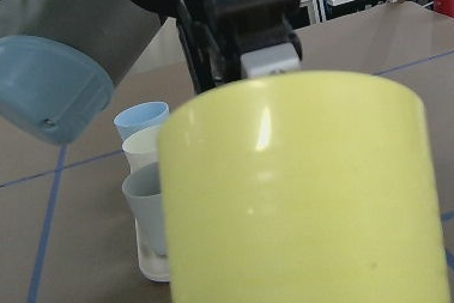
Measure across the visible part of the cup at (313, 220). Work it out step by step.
Real size ≈ 6.6 cm
Opposite edges: (167, 235), (438, 209)
Size in pixels = √((438 - 167)² + (235 - 209)²) = 272 px
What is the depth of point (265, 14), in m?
0.19
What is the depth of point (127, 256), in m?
0.61
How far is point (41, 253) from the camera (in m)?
0.66
